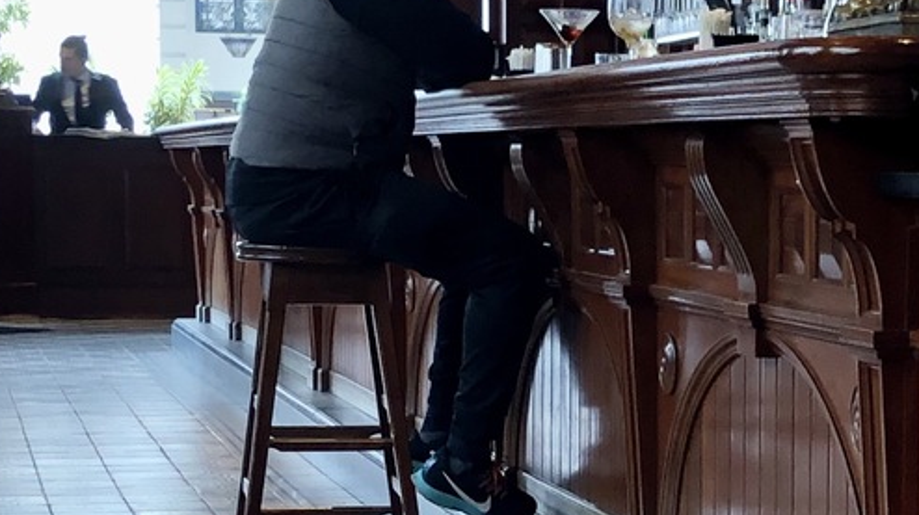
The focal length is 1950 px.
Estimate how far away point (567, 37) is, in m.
4.293
